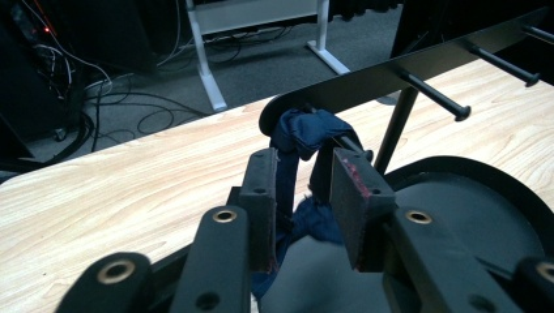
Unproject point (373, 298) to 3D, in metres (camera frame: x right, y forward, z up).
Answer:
(0.086, 0.250, -0.127)

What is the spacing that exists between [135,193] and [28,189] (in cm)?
13.5

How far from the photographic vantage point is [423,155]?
36.4 centimetres

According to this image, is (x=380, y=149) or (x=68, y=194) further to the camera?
(x=68, y=194)

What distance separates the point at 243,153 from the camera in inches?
14.75

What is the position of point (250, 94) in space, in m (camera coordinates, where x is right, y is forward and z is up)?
(-0.136, 1.500, 0.327)

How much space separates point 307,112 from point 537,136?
1.411 feet

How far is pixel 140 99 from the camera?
4.897ft

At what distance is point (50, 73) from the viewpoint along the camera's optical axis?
133.0 centimetres

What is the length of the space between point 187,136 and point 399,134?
0.932ft

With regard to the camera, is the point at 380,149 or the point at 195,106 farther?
the point at 195,106

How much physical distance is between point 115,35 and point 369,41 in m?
1.531

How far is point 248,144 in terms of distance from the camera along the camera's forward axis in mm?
387

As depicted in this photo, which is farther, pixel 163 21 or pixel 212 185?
pixel 163 21

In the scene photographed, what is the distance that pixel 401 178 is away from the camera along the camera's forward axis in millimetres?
327

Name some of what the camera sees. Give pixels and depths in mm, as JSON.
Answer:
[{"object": "blue cloth", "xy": [301, 131], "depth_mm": 107}]

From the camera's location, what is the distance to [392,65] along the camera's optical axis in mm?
150

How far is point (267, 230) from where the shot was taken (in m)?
0.077
